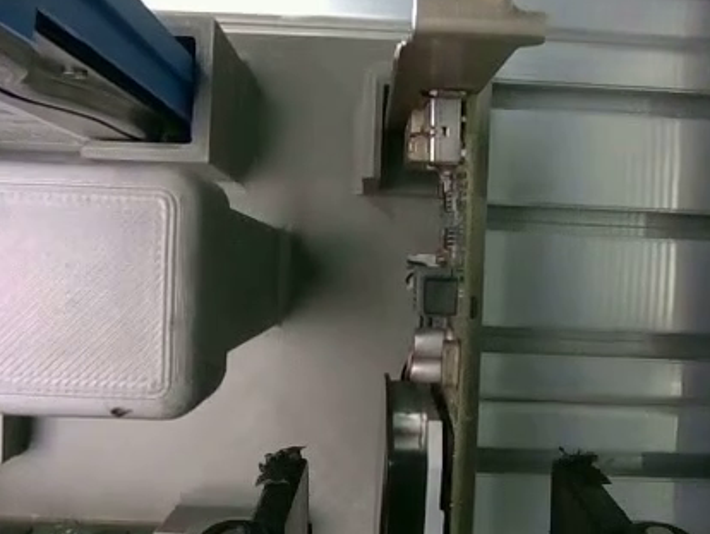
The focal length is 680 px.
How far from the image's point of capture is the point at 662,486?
0.22 m

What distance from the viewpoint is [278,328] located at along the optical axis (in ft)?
0.71

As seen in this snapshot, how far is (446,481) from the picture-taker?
0.14 meters

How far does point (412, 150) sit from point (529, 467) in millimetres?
123

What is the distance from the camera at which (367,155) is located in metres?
0.18

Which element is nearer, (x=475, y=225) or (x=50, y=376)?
(x=50, y=376)

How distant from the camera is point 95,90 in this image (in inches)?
5.42

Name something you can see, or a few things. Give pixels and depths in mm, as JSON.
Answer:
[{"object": "tray", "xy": [71, 289], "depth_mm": 75}, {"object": "gpu", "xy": [446, 299], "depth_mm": 141}, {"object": "glossy black plastic shroud", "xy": [405, 519], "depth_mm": 139}, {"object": "plain silver metal bracket", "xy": [467, 12], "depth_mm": 94}, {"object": "rails", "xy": [105, 6], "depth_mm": 122}]

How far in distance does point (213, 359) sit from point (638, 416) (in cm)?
18.0

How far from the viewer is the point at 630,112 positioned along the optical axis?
0.22 metres

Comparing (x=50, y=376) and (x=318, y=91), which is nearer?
(x=50, y=376)

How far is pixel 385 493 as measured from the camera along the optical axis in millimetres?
141

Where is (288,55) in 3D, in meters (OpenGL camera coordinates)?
(-0.021, 0.067, -0.216)

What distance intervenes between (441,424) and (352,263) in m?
0.09

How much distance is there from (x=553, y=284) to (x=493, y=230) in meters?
0.03

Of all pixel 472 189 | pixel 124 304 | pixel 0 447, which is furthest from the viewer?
pixel 0 447

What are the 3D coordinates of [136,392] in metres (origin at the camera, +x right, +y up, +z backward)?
(-0.024, -0.014, -0.075)

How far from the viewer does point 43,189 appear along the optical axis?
0.248 ft
